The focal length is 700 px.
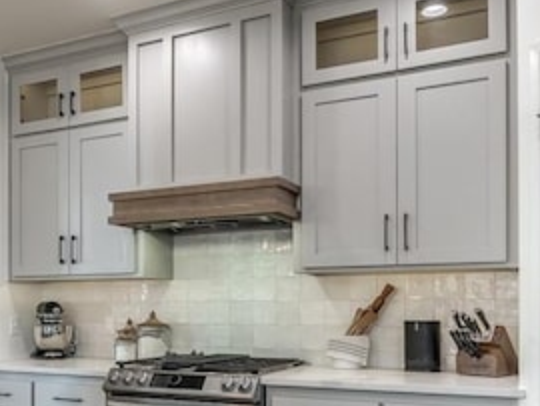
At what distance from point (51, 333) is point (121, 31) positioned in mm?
1772

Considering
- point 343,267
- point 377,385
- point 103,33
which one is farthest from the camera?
point 103,33

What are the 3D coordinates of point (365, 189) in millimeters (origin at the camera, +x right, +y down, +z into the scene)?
(424, -52, 3306)

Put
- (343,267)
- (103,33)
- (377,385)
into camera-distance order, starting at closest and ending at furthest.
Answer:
(377,385), (343,267), (103,33)

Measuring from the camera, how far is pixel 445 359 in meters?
3.35

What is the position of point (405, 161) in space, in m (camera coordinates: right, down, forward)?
(0.59, -0.17, 3.25)

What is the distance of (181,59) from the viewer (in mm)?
3614

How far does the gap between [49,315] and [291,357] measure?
1503mm

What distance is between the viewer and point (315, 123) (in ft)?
11.2

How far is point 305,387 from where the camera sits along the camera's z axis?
2935 mm

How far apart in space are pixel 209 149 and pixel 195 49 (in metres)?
0.51

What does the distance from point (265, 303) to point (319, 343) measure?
0.37 meters

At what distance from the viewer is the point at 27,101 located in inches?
166

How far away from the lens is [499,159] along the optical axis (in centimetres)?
308

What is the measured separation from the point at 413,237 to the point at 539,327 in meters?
0.78

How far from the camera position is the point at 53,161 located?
4055 millimetres

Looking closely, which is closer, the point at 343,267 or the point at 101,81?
the point at 343,267

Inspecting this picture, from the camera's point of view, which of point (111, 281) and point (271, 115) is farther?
point (111, 281)

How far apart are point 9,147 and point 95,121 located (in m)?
0.66

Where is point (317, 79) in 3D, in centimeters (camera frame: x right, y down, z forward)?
(21, -57, 345)

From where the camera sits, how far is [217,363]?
10.9 feet

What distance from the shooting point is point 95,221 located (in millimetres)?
3898

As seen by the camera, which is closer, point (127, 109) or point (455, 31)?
point (455, 31)
